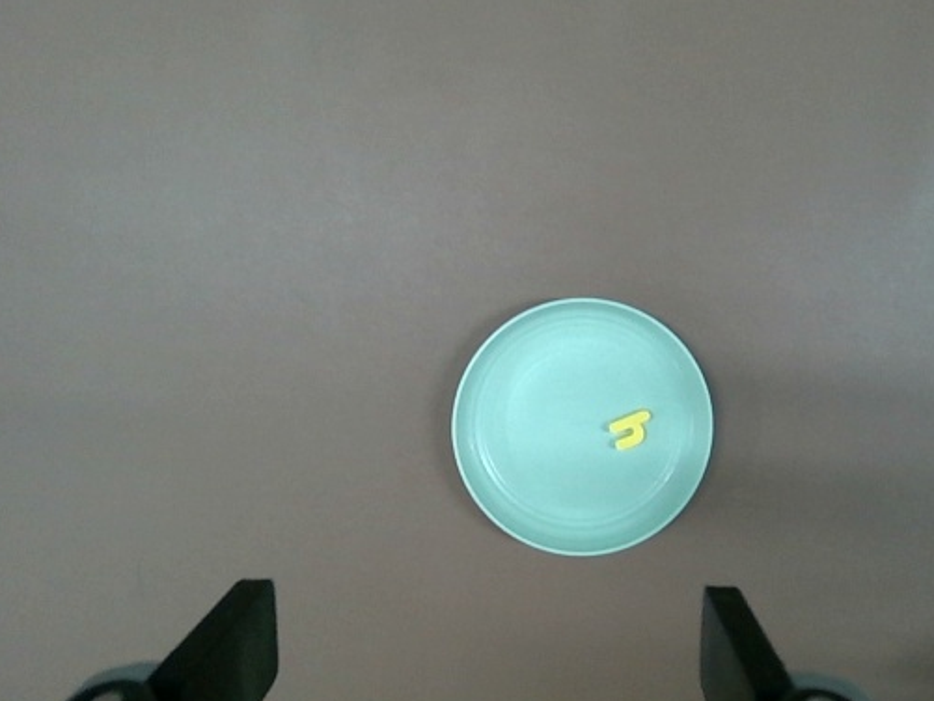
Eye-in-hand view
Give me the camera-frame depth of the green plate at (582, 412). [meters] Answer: ~0.573 meters
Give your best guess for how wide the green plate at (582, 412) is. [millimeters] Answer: ~200 millimeters
